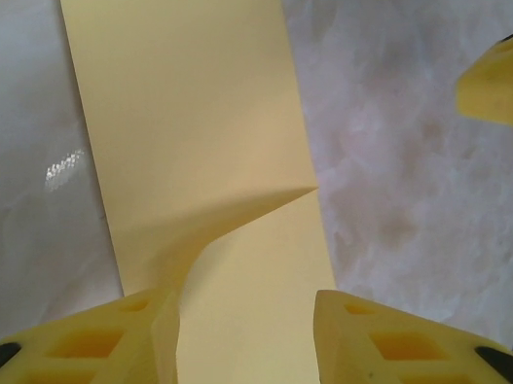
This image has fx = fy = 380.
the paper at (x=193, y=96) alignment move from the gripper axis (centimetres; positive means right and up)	[-2.1, 3.2]
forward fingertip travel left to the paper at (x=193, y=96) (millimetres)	74
